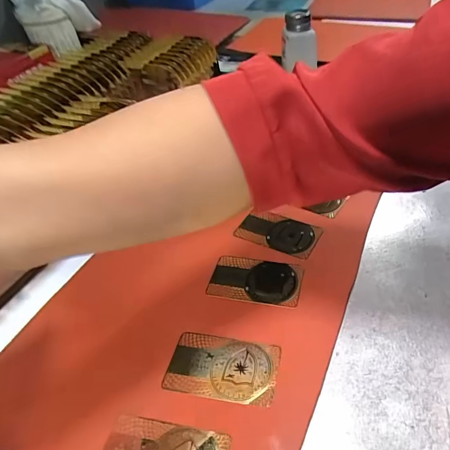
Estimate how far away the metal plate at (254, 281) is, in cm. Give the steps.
Edges: (211, 276), (300, 287)
Physical span ≈ 8.5 cm
Apparent span = √((300 − 211)² + (287 − 276)²) = 90 px
Focal length ≈ 370 px
Distance = focal length × physical span / apparent span = 370 × 8.5 / 90 = 34.9 cm
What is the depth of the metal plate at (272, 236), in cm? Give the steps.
Edges: (240, 223), (314, 246)
Physical span ≈ 8.2 cm
Apparent span = √((314 − 240)² + (246 − 223)²) = 77 px
Distance = focal length × physical span / apparent span = 370 × 8.2 / 77 = 39.4 cm
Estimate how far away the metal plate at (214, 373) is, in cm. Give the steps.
Edges: (170, 361), (276, 379)
Physical span ≈ 8.4 cm
Apparent span = √((276 − 170)² + (379 − 361)²) = 108 px
Distance = focal length × physical span / apparent span = 370 × 8.4 / 108 = 28.8 cm
